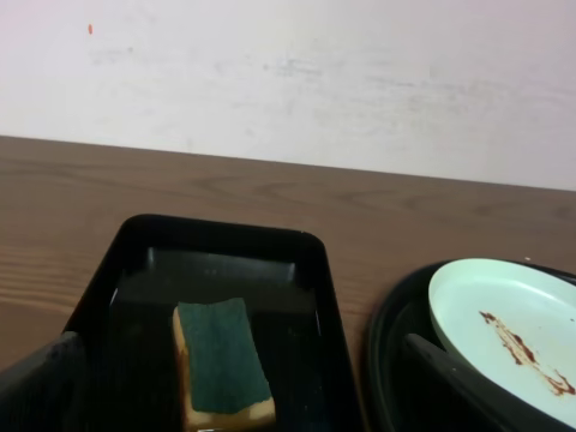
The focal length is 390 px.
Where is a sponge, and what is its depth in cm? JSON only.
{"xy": [222, 353], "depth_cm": 25.7}
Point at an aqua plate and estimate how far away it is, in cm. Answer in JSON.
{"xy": [532, 342], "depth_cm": 32.7}
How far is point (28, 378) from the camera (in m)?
0.073
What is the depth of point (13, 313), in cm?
30.4
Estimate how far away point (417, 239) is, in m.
0.458
